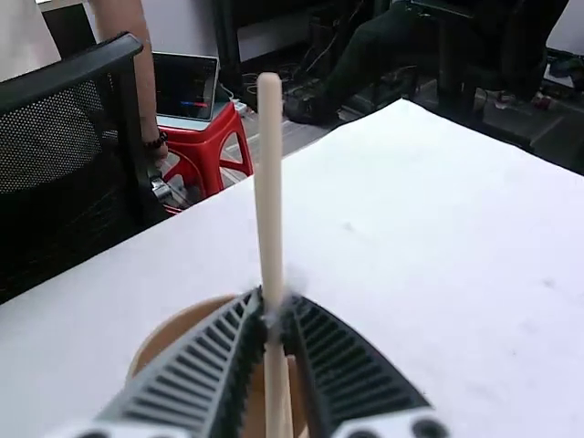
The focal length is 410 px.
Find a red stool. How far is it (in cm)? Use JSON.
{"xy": [205, 151], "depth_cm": 125.2}
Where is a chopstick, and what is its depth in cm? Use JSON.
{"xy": [269, 182], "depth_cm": 12.4}
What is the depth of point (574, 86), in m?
2.193
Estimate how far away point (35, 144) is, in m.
0.484
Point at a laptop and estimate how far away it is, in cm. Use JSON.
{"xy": [187, 87], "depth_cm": 126.8}
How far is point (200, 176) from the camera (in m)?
1.328
